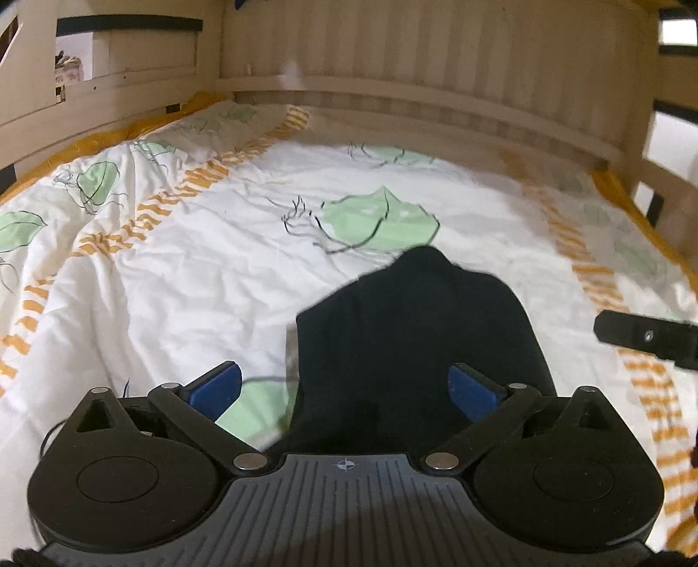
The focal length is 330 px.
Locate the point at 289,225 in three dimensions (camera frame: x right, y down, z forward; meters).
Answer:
(-0.085, -0.101, 0.478)

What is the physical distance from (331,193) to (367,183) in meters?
0.10

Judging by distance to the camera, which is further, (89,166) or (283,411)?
(89,166)

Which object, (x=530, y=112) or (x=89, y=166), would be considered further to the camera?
(x=530, y=112)

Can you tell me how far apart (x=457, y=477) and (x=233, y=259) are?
0.40 metres

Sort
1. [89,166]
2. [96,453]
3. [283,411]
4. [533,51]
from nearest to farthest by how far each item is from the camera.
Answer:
1. [96,453]
2. [283,411]
3. [89,166]
4. [533,51]

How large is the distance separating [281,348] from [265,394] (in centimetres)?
6.0

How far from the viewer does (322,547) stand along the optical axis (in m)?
0.04

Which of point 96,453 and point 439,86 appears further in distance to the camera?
point 439,86

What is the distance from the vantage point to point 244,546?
3.8cm

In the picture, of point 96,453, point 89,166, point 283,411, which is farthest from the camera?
point 89,166

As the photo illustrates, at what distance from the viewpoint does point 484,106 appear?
976 millimetres

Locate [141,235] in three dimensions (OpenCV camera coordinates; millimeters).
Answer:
(-336, -95, 454)

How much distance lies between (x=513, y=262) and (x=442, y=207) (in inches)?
8.10

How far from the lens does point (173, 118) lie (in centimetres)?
87.3

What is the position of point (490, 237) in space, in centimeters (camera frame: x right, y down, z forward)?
(25.3, -9.7, 52.2)

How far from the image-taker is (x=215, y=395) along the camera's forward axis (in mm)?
111

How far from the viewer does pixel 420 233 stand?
51.5 centimetres

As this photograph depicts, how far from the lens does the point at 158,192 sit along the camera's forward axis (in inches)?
22.34

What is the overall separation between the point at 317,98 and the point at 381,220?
2.888ft

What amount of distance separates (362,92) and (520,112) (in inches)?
23.84

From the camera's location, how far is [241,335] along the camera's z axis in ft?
0.99

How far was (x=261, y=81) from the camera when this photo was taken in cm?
107.8
